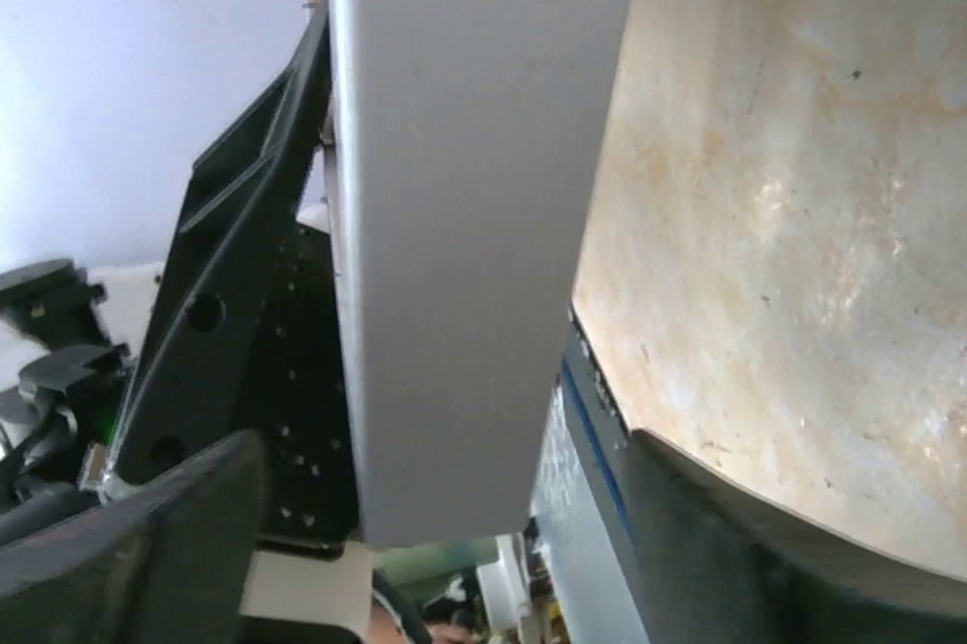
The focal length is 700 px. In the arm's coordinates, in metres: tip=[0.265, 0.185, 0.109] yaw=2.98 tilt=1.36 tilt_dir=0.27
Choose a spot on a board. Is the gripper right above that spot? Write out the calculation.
Board: at (862, 292)
Where the gripper would land: (888, 341)
Error right in the image ≈ -0.013 m
Error up in the image ≈ -0.002 m
Image right, in the arm's axes = (cos(yaw), sin(yaw)) = (cos(2.98), sin(2.98)) = (-0.987, 0.161)
Image up, in the arm's axes = (-sin(yaw), cos(yaw)) = (-0.161, -0.987)
Move = error right × image right + error up × image up = -0.013 × (-0.987, 0.161) + (-0.002) × (-0.161, -0.987) = (0.013, 0.000) m
Goal = tip + move = (0.265, 0.185) + (0.013, 0.000) = (0.278, 0.185) m
Distance to move = √(0.013² + 0.000²) = 0.013 m
Lined up (within 0.02 m)? 0.013 < 0.02, so yes
